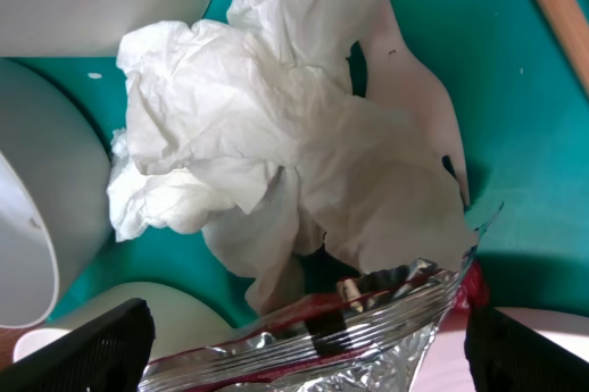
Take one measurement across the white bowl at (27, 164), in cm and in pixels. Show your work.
Real size ≈ 10.5 cm
Edge pixels: (27, 69), (27, 325)
Size in pixels = 325 - 69 = 256 px
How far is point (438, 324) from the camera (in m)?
0.10
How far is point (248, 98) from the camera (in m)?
0.10
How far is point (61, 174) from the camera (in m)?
0.13
